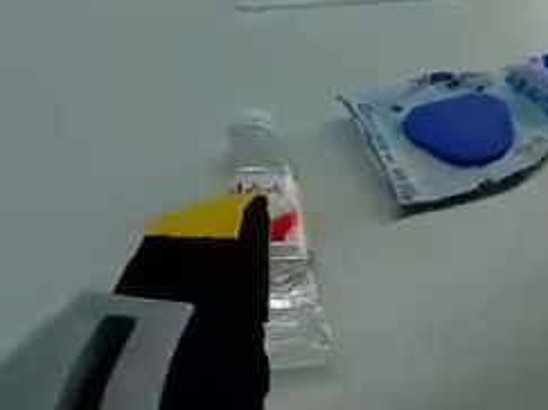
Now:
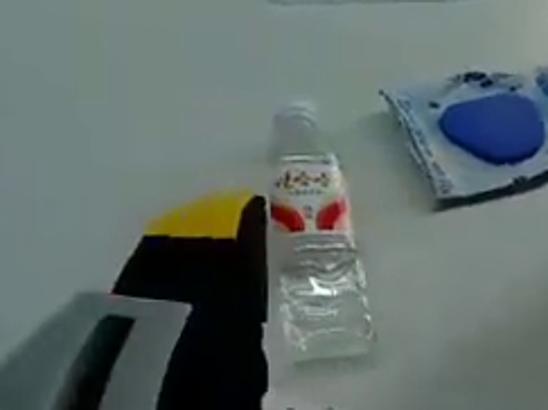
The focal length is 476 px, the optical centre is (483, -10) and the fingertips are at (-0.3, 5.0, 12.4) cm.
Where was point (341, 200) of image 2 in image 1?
[293, 211]
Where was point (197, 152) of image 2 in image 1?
[159, 163]
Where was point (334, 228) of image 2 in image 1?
[286, 240]
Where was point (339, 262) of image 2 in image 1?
[290, 274]
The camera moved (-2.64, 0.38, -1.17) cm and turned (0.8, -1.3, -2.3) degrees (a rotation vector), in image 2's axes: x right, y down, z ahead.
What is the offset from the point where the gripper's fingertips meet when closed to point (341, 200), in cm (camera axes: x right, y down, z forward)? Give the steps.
Match in image 1: (293, 211)
Lens distortion: too large to triangulate
Depth by eye ≈ 24.9 cm
Right of the camera ≈ -8.3 cm
Down from the camera ≈ 12.3 cm
From the fingertips = (right, down, depth) - fingertips = (-8.3, 12.3, 24.9) - (-0.3, 5.0, 12.4) = (-8.0, 7.3, 12.5) cm
Would closing now pinch that exact spot? no
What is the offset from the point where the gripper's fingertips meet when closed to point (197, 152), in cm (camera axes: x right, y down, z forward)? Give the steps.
Match in image 1: (159, 163)
Lens distortion: too large to triangulate
Depth by eye ≈ 27.8 cm
Right of the camera ≈ -20.2 cm
Down from the camera ≈ 11.5 cm
From the fingertips = (right, down, depth) - fingertips = (-20.2, 11.5, 27.8) - (-0.3, 5.0, 12.4) = (-19.9, 6.5, 15.4) cm
Would closing now pinch that exact spot? no
